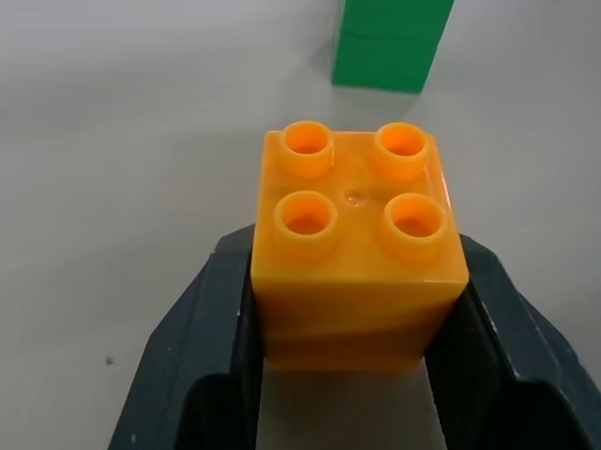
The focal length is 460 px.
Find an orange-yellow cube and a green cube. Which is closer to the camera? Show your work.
Orange-yellow cube: at (356, 249), depth ≈ 7.0 cm
Green cube: at (395, 11), depth ≈ 13.8 cm
Compare the depths: 7.0 < 13.8
Answer: orange-yellow cube
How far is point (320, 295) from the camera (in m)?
0.069
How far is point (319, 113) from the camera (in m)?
0.151
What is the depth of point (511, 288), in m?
0.070
